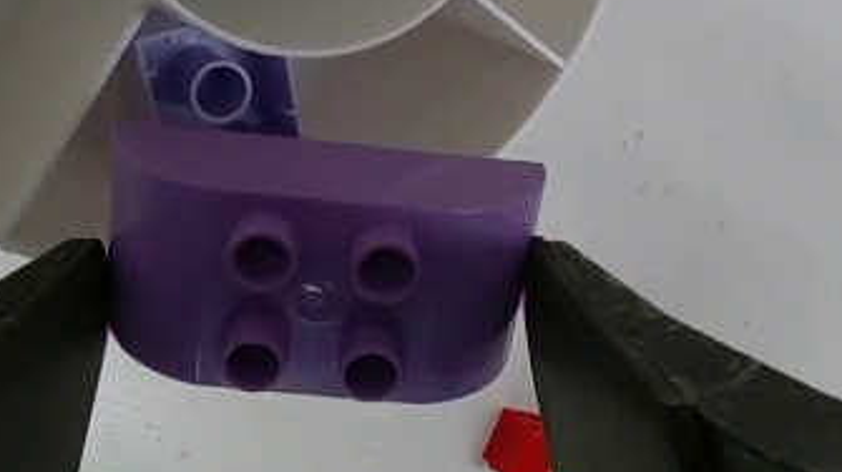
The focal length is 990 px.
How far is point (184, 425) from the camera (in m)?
0.279
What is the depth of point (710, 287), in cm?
35.8
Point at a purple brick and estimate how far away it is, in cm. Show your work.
Position in the image: (317, 267)
Opposite edges: (110, 247), (518, 288)
Size in the image = √((518 - 110)² + (288 - 247)²) = 410 px
Real size ≈ 5.7 cm
Distance = focal length · real size / size in the image = 990 · 5.7 / 410 = 13.8 cm
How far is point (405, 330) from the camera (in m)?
0.136
